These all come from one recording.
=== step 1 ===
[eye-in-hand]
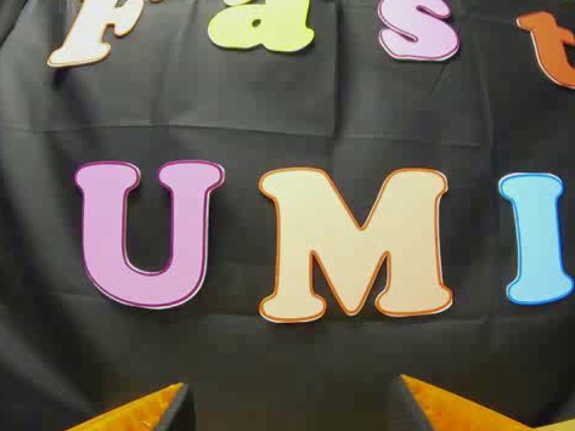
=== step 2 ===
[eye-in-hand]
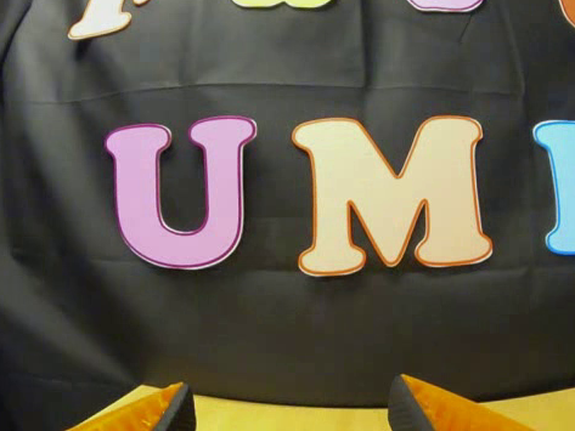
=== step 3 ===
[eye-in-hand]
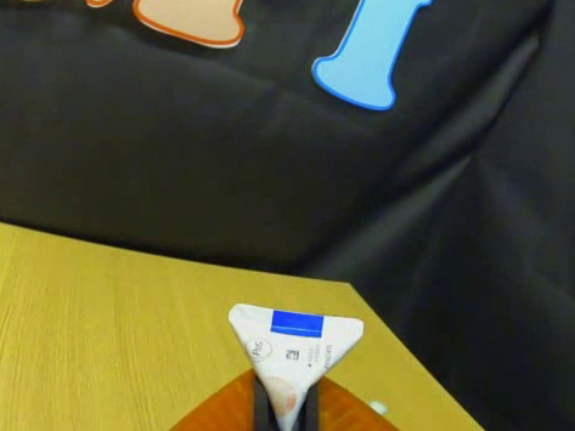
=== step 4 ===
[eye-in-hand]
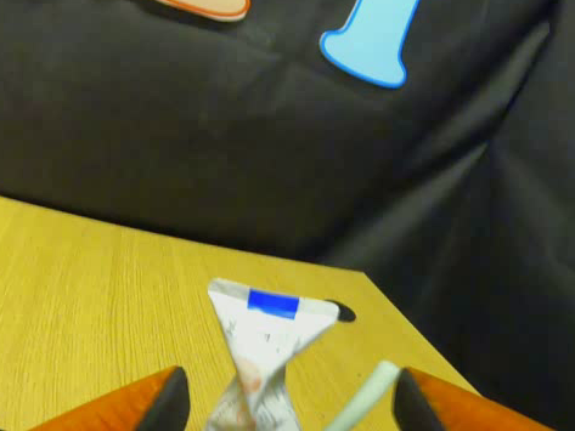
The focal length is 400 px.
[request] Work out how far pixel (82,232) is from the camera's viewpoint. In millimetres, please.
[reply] 468 mm
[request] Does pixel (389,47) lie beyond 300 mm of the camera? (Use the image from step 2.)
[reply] yes
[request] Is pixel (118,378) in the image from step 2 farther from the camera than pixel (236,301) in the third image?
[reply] yes
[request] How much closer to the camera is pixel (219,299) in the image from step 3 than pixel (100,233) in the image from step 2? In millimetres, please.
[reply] 152 mm
